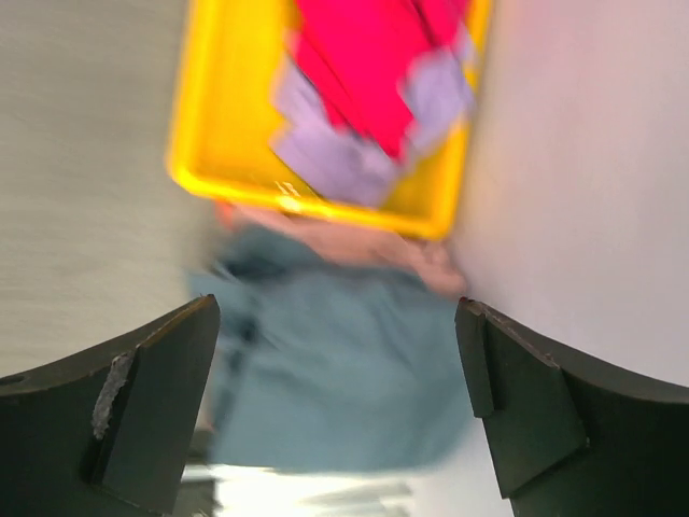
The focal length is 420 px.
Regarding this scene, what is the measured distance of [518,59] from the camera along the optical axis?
1.190 feet

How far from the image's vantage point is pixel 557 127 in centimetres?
31.6

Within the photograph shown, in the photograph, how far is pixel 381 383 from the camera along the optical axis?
37.1 cm

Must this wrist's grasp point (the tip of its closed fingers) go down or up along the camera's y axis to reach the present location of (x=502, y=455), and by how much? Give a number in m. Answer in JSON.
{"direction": "down", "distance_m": 0.034}

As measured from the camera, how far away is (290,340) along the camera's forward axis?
327 millimetres

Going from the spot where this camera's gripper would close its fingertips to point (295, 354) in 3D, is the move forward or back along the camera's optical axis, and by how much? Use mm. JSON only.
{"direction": "forward", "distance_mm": 187}

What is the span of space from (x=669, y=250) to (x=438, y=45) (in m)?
0.238

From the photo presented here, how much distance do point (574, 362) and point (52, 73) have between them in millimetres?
426

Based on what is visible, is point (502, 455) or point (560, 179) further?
point (560, 179)

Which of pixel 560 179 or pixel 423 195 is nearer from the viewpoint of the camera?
pixel 560 179

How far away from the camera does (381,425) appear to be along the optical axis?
0.393m

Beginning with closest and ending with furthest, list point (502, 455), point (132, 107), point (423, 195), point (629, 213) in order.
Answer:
point (502, 455) < point (629, 213) < point (132, 107) < point (423, 195)

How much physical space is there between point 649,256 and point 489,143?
0.624 ft

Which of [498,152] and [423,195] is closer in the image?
[498,152]

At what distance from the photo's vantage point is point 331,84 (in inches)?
14.41

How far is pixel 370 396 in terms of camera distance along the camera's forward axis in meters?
0.376

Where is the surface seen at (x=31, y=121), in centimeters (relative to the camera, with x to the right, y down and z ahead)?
(-26.0, -11.3, 34.4)

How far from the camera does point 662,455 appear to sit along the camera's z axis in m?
0.056

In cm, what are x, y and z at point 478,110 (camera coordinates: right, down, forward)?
(13.1, -14.6, 41.5)

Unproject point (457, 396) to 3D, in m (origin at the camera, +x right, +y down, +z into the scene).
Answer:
(0.104, 0.131, 0.396)

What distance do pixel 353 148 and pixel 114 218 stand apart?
228 millimetres

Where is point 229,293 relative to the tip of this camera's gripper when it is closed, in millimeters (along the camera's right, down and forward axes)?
(-86, 9, 174)

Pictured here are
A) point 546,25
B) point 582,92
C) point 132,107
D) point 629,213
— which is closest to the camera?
point 629,213

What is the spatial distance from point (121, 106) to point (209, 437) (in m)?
0.319

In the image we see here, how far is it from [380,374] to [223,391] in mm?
135

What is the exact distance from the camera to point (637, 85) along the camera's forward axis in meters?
0.256

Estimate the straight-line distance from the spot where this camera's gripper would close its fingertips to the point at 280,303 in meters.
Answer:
0.177
